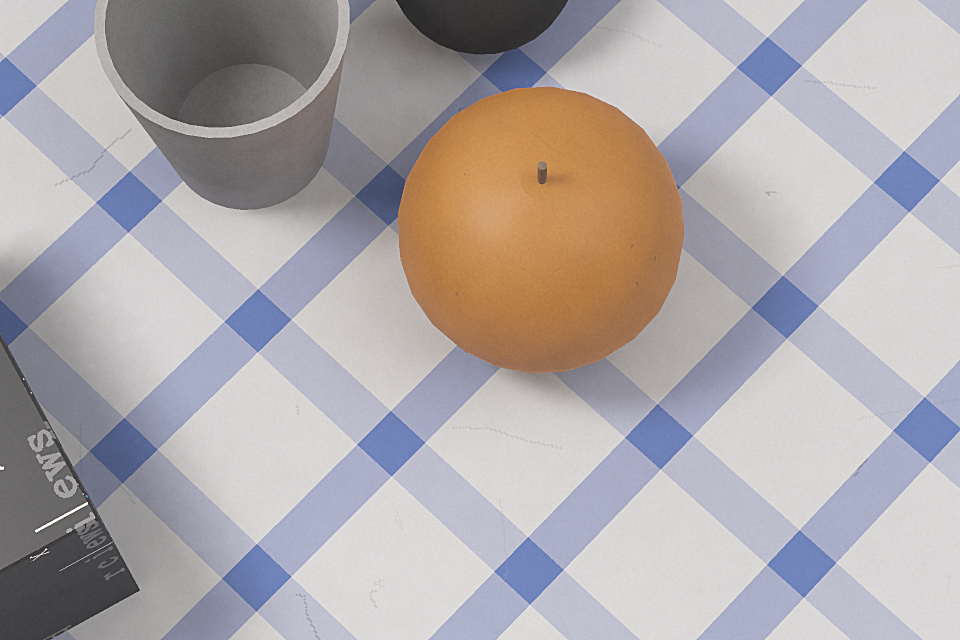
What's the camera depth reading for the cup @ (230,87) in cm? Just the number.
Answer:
80.0
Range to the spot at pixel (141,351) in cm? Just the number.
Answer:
77.7
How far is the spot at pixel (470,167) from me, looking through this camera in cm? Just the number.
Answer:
71.9
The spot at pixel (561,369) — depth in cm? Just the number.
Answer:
74.0
